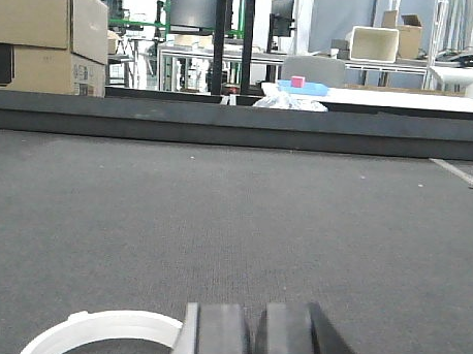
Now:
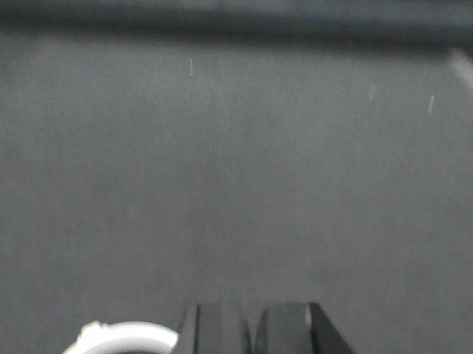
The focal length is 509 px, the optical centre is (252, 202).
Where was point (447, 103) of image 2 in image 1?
[436, 184]
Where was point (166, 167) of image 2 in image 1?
[165, 215]
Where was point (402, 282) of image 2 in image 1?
[411, 299]
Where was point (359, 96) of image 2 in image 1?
[352, 178]
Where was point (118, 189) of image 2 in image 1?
[116, 228]
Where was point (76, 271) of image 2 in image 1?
[67, 283]
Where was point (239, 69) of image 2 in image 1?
[236, 160]
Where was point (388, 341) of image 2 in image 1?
[403, 343]
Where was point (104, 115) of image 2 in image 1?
[107, 181]
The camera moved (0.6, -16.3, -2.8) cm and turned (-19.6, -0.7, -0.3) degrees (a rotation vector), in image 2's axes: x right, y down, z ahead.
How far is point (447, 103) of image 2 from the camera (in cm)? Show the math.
In image 1: (436, 184)
Lens distortion: small
Without the rotation = (436, 184) rotated by (19.6, 0.7, 0.3) degrees = (458, 1)
Shift in y = 1 − 103 = -102 px
Pixels from centre = 1 − 202 = -201 px
Depth = (focal length × move down − pixels from centre × move ahead) ÷ shift = (509 × (-16.3) − (-201) × (-2.8)) ÷ (-102) = (-8296.7 − 562.8) ÷ (-102) = -8859.5 ÷ (-102) = 86.9 cm
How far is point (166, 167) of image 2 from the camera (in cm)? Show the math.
In image 1: (165, 215)
Lens distortion: small
Without the rotation = (165, 215) rotated by (19.6, 0.7, 0.3) degrees = (167, 35)
Shift in y = 35 − 167 = -132 px
Pixels from centre = 35 − 202 = -167 px
Depth = (focal length × move down − pixels from centre × move ahead) ÷ shift = (509 × (-16.3) − (-167) × (-2.8)) ÷ (-132) = (-8296.7 − 467.6) ÷ (-132) = -8764.3 ÷ (-132) = 66.4 cm
